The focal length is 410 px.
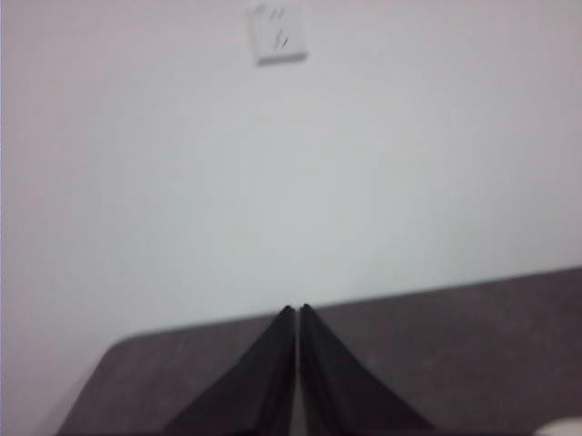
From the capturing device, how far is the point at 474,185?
0.772m

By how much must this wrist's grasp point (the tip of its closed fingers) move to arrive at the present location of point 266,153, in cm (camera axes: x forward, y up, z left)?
(59.1, 14.3, 5.5)

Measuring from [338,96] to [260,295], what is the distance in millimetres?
384

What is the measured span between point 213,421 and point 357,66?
70.6cm

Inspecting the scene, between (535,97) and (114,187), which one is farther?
(535,97)

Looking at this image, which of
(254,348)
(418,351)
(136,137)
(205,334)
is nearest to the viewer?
(254,348)

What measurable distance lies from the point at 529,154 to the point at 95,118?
0.766 m

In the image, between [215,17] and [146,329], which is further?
[146,329]

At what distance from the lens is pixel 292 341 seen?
10.2 cm

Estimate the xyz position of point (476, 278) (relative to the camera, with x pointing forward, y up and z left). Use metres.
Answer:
(0.814, -0.118, -0.352)

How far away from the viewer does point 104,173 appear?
27.14 inches

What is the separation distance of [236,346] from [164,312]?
0.160 metres

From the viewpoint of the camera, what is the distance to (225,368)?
0.642m

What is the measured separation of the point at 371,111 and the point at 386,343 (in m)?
0.392

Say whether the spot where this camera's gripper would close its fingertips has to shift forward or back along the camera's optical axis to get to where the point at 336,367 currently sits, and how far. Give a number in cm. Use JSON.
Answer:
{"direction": "back", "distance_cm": 3.8}

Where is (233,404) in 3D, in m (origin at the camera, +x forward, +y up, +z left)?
(0.074, -0.033, 0.012)

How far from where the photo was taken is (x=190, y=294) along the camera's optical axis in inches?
29.61

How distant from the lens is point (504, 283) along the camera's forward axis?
812mm

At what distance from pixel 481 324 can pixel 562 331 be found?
0.115m

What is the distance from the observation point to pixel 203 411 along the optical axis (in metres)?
0.072

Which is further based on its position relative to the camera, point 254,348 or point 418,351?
point 418,351

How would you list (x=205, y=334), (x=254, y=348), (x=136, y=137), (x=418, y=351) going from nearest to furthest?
(x=254, y=348)
(x=418, y=351)
(x=136, y=137)
(x=205, y=334)

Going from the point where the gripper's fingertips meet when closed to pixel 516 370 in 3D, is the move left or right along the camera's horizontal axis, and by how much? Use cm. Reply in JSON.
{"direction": "right", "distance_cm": 30.1}

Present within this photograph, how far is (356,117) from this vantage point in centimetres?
71.9

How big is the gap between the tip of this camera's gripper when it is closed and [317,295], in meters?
0.670

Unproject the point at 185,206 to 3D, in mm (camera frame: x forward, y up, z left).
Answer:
(716, 21, 195)

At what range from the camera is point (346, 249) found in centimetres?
76.8
